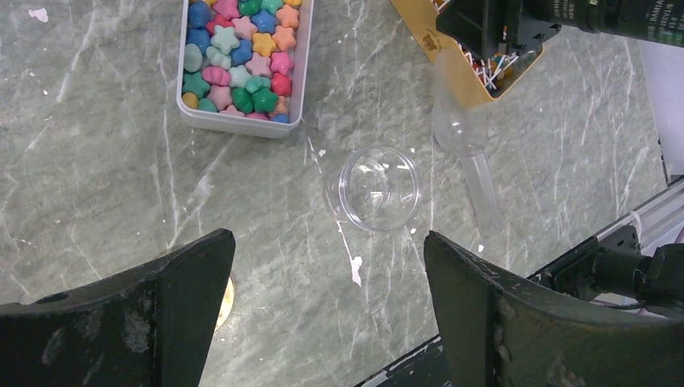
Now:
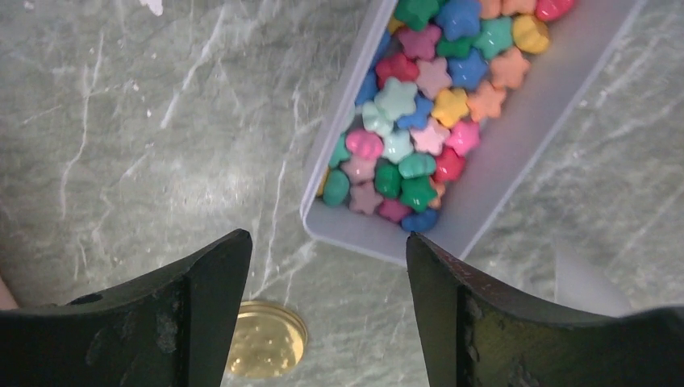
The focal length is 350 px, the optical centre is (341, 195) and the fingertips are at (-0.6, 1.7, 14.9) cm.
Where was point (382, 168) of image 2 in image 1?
[235, 92]
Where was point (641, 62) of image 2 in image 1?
[363, 8]
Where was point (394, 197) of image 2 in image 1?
[251, 109]
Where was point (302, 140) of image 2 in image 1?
[173, 92]
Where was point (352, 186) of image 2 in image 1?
[219, 110]
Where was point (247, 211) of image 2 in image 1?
[144, 159]
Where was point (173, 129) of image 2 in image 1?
[68, 101]
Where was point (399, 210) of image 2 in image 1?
[259, 118]
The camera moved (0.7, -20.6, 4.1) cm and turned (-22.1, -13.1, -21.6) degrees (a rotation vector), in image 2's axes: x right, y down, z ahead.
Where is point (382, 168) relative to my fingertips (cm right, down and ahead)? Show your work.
In image 1: (235, 92)
Lens distortion: small
Corrected for the turn = (235, 92) rotated by (22.1, 13.1, 21.6) degrees = (385, -99)
Disparity in y = -99 - 168 = -267 px
Pixels from centre = -99 - 195 = -294 px
Depth = (focal length · move down - pixels from centre · move ahead) / disparity = (350 · (-20.6) - (-294) · 4.1) / (-267) = (-7210 - (-1205.4)) / (-267) = -6004.6 / (-267) = 22.5 cm
Right of the camera = (x - centre x) · depth / focal length = (382 - 341) · 22.5 / 350 = 2.6 cm
Down from the camera = (y - centre y) · depth / focal length = (168 - 195) · 22.5 / 350 = -1.7 cm
Offset = (right, down, depth) - fingertips = (2.6, -1.7, 22.5) - (-0.6, 1.7, 14.9) = (3.2, -3.4, 7.6) cm
Between the fingers? no
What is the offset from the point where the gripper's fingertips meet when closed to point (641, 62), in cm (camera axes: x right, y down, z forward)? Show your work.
In image 1: (363, 8)
Lens distortion: small
Corrected for the turn = (363, 8) rotated by (22.1, 13.1, 21.6) degrees = (605, -196)
Disparity in y = -196 - 62 = -258 px
Pixels from centre = -196 - 195 = -391 px
Depth = (focal length · move down - pixels from centre · move ahead) / disparity = (350 · (-20.6) - (-391) · 4.1) / (-258) = (-7210 - (-1603.1)) / (-258) = -5606.9 / (-258) = 21.7 cm
Right of the camera ≈ 18.9 cm
Down from the camera ≈ -8.4 cm
Offset = (right, down, depth) - fingertips = (18.9, -8.4, 21.7) - (-0.6, 1.7, 14.9) = (19.5, -10.1, 6.8) cm
Between the fingers? no
